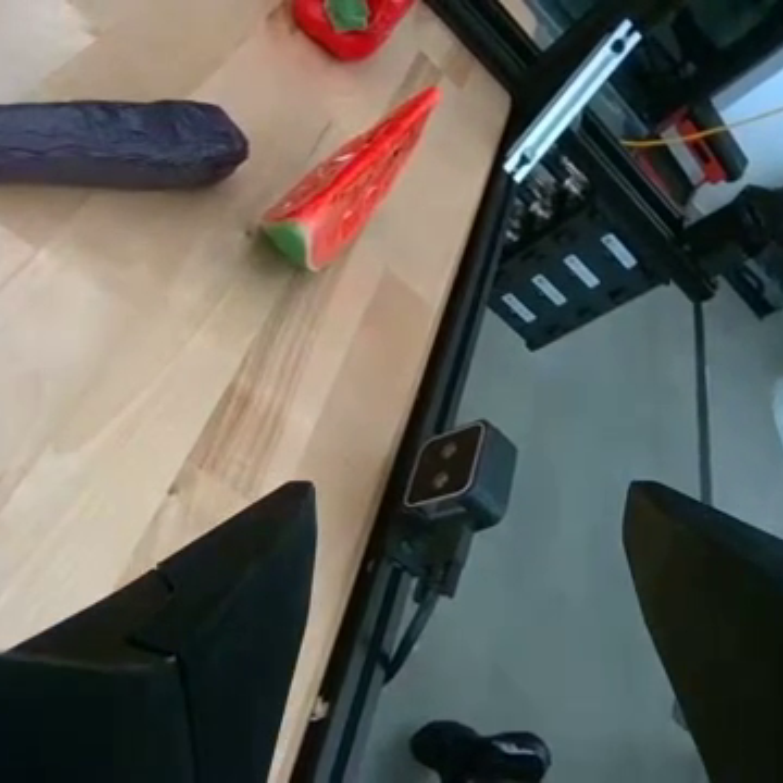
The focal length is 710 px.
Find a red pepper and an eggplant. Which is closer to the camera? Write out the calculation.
Red pepper: pixel (340, 35), depth ≈ 46.0 cm
Eggplant: pixel (162, 144), depth ≈ 30.5 cm
Compare the depths: 30.5 < 46.0
Closer: eggplant
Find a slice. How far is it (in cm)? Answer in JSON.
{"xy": [316, 218], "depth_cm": 31.3}
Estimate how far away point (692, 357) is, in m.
3.225
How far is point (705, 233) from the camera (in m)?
0.727
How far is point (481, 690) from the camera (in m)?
1.458
